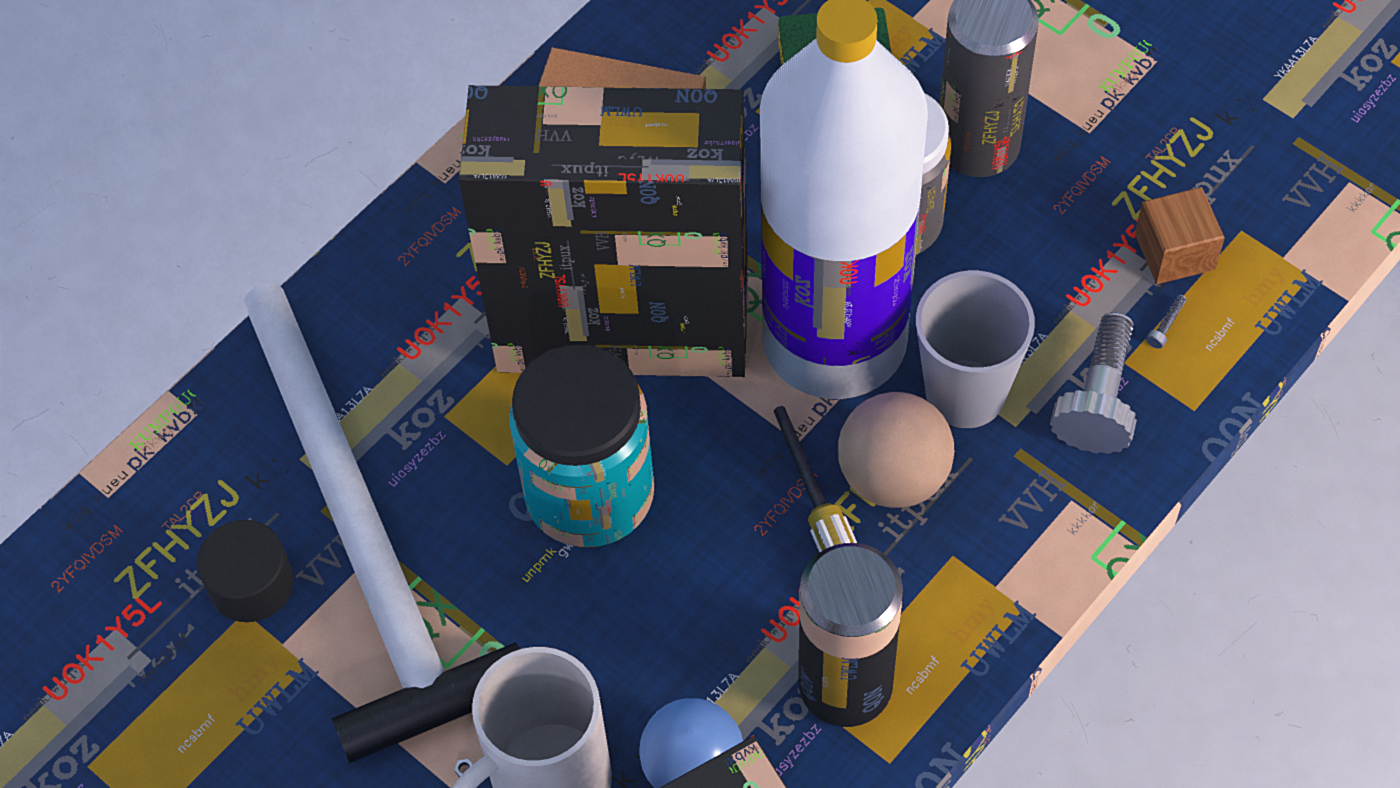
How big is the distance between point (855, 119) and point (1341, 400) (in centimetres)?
108.5

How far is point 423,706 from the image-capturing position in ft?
4.501

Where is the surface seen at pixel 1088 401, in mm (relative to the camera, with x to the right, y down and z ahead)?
(223, 4, 1428)

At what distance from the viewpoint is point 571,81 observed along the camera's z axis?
5.148 feet

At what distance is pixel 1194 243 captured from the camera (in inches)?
58.60

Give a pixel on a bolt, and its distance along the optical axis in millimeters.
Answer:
(1159,334), 1489 millimeters

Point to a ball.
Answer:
[896,450]

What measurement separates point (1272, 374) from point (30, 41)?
143.4 cm

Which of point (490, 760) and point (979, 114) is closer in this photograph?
point (490, 760)

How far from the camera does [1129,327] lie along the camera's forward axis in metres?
1.475

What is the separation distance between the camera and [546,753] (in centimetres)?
137.9

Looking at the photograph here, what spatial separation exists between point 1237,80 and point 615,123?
47.0cm

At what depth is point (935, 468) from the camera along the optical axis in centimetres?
140.7

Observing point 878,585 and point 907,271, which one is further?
point 907,271

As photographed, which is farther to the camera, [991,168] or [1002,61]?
[991,168]

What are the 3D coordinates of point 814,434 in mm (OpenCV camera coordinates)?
(68, 24, 1476)

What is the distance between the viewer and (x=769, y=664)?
1405 mm

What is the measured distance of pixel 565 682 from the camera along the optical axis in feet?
4.355

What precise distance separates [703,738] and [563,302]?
269 millimetres
